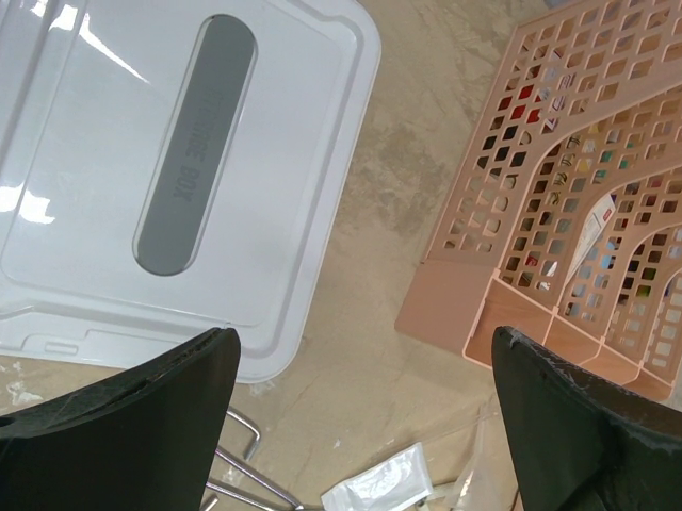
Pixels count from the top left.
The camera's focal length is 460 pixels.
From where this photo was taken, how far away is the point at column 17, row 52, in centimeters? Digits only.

25.8

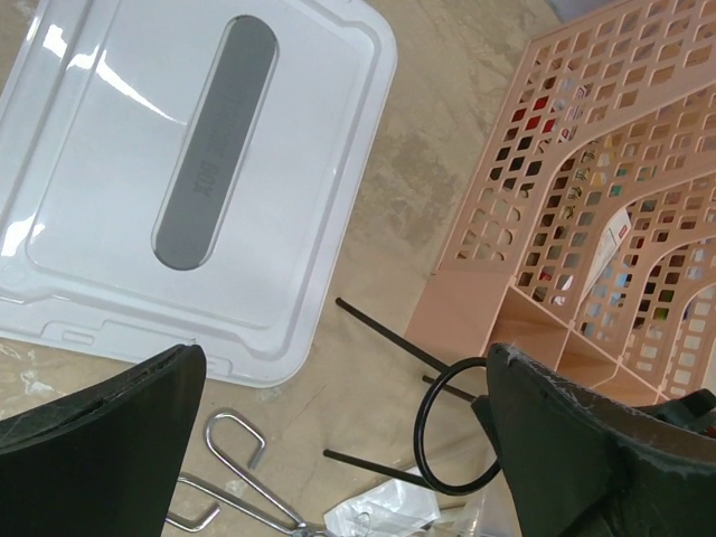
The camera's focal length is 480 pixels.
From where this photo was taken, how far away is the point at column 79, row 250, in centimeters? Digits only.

27.1

